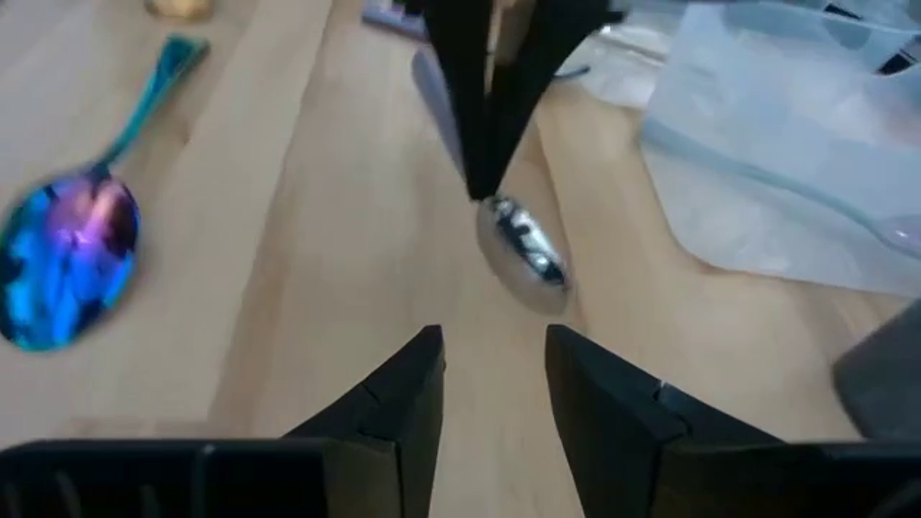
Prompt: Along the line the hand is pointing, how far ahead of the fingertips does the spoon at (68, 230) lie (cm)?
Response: around 6.3 cm

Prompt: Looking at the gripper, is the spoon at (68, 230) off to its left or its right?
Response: left

